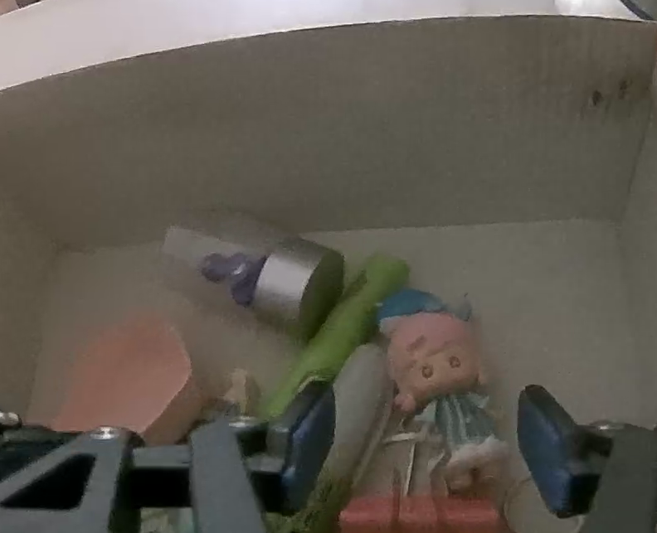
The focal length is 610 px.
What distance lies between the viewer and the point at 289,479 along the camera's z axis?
0.296 feet

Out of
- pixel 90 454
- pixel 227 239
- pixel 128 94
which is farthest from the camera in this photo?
pixel 227 239

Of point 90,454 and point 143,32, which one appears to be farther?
point 143,32

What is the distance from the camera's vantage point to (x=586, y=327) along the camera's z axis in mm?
212

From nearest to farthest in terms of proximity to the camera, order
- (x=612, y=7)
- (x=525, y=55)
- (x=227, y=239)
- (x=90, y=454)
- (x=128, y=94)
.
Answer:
1. (x=90, y=454)
2. (x=525, y=55)
3. (x=128, y=94)
4. (x=227, y=239)
5. (x=612, y=7)

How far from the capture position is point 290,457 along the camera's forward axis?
95 mm

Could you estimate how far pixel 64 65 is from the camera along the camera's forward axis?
39.0 cm

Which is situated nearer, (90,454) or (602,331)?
(90,454)

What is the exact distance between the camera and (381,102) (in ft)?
0.653

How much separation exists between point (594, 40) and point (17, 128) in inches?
8.28

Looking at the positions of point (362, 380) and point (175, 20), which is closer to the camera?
point (362, 380)

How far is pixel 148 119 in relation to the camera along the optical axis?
0.704 ft

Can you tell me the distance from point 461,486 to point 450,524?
0.64 inches

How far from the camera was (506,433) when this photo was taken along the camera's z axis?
0.201 meters

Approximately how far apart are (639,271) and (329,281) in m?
0.111

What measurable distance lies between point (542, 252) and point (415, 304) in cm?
5.9

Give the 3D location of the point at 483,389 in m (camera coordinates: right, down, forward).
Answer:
(0.051, 0.041, 0.200)

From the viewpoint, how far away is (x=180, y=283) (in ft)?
0.808

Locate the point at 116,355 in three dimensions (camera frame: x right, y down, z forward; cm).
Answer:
(-8.1, 3.3, 22.4)

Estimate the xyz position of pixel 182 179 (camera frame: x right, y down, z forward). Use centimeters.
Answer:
(-5.8, -3.4, 23.8)

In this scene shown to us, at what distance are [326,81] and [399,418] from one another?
0.372ft

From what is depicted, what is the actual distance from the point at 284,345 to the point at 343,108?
0.091 meters

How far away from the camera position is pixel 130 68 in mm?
197
